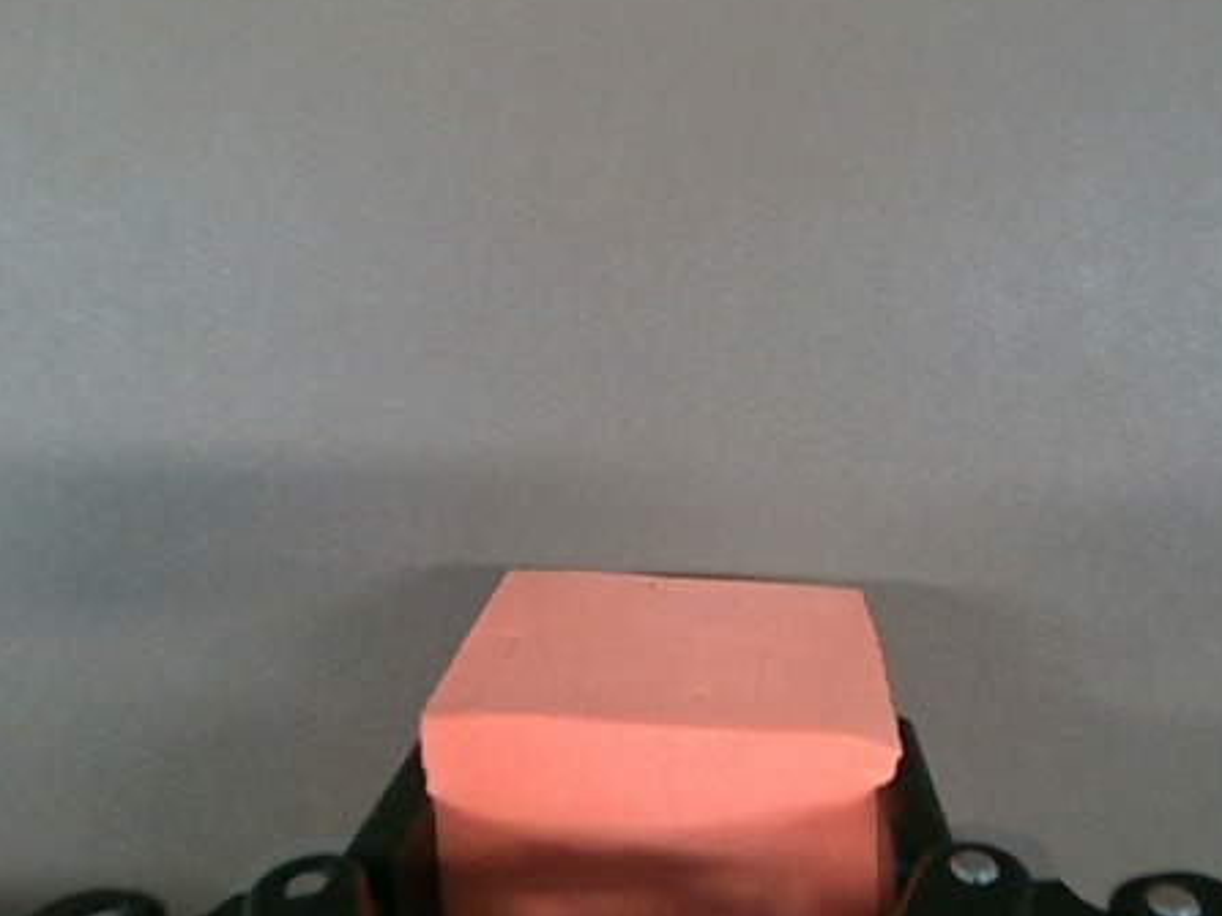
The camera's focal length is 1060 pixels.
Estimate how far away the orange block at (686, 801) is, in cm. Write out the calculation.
Actual span ~ 5.4 cm
Edge pixels: (436, 801), (873, 801)
Span in the image = 873 - 436 = 437 px
Depth = focal length * actual span / span in the image = 1060 * 5.4 / 437 = 13.1 cm
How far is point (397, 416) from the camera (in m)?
0.23
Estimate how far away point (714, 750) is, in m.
0.13
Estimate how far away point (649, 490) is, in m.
0.22
